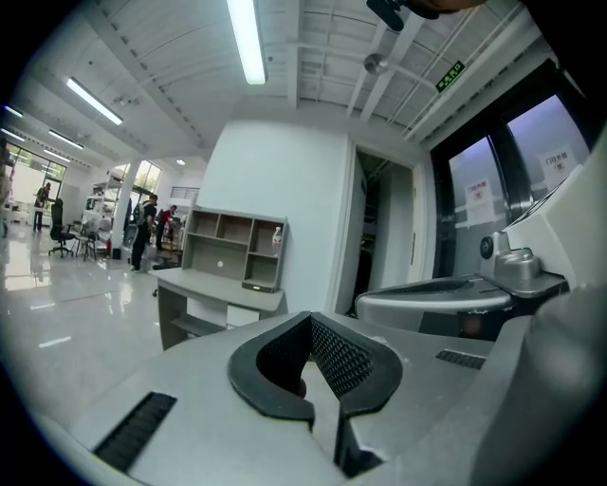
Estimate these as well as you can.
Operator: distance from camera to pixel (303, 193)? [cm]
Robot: 123.3 cm
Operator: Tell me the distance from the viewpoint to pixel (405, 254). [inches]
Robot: 73.0 in
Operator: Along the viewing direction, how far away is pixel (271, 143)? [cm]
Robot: 124.9 cm
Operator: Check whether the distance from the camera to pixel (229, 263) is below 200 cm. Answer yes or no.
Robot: yes
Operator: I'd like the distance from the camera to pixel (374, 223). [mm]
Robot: 2624 mm
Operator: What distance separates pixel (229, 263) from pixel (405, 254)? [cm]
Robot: 222.5 cm
